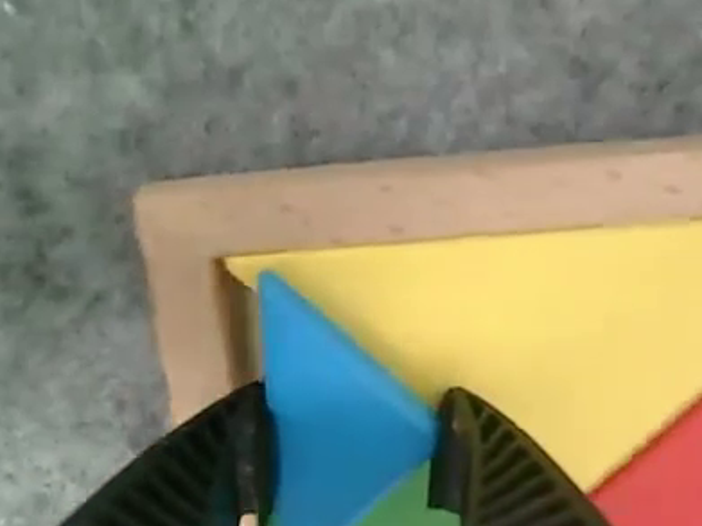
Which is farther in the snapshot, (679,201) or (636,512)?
(636,512)

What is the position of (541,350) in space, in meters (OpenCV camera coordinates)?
(0.029, 0.013, 0.122)

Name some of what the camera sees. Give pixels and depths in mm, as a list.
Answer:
- large yellow triangle (579, 313): 119 mm
- small light-blue triangle (318, 367): 115 mm
- square wooden tray (180, 288): 119 mm

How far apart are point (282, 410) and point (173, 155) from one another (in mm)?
40

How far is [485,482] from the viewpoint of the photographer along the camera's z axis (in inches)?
4.03

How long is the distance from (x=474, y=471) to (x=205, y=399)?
0.046 m

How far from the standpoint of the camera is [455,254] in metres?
0.115

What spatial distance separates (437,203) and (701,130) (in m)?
0.040

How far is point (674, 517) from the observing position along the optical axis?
133 millimetres

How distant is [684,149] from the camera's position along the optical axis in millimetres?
110

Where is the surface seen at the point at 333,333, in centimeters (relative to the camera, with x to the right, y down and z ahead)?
(-0.3, 1.0, 11.5)

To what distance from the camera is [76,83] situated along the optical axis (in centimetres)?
11.2

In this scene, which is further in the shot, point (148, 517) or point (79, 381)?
point (79, 381)

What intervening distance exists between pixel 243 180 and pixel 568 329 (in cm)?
5.3

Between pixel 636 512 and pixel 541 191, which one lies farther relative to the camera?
pixel 636 512

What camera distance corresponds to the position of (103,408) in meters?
0.131

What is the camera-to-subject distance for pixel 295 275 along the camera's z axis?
117mm

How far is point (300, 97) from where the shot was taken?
0.372ft
